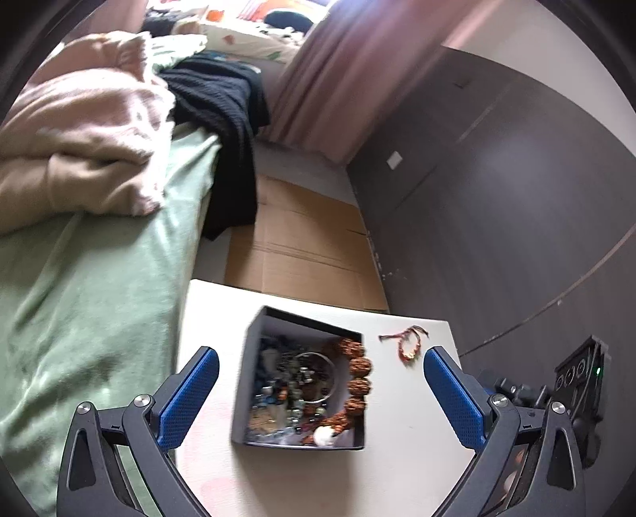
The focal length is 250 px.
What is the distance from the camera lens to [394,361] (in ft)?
1.038

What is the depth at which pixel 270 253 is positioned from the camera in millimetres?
900

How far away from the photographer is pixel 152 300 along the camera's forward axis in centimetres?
20.3

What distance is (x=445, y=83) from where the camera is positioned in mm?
849

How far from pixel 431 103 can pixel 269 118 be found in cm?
83.3

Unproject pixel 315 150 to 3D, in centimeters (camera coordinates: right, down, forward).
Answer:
(-3.1, -81.5, 144.2)

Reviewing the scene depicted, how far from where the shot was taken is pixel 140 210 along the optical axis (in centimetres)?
22.5

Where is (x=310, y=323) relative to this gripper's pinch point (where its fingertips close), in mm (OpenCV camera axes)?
(-9, 8, 92)

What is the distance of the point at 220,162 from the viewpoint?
0.488 meters

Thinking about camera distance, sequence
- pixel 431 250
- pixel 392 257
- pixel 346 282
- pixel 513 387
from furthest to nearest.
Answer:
pixel 392 257 → pixel 346 282 → pixel 431 250 → pixel 513 387

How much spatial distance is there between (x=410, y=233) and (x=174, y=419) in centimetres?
107.5

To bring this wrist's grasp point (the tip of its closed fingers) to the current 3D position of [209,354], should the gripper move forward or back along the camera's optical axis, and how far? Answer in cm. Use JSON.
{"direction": "back", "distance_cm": 3.3}

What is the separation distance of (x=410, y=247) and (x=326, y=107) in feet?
3.044

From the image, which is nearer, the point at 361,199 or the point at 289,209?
the point at 289,209

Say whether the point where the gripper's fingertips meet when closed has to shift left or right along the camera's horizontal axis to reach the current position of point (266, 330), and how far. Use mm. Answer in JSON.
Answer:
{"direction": "left", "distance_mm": 52}

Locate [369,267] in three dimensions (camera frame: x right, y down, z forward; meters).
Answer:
(0.231, -0.041, 1.134)

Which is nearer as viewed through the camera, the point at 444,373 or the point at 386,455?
the point at 444,373

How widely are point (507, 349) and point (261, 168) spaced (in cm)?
132.0

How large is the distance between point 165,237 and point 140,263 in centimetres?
5.0

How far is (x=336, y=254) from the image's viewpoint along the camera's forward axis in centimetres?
107.4

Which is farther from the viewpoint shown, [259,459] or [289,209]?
[289,209]

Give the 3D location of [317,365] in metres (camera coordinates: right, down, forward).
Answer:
(-0.002, 0.088, 0.232)

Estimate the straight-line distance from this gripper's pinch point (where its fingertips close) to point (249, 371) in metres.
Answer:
0.078

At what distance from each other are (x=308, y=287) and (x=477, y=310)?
1.979 feet

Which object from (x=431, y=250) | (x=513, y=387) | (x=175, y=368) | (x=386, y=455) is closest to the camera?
(x=513, y=387)

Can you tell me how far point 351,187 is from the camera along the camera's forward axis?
1.514 m

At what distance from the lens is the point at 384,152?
1257 millimetres
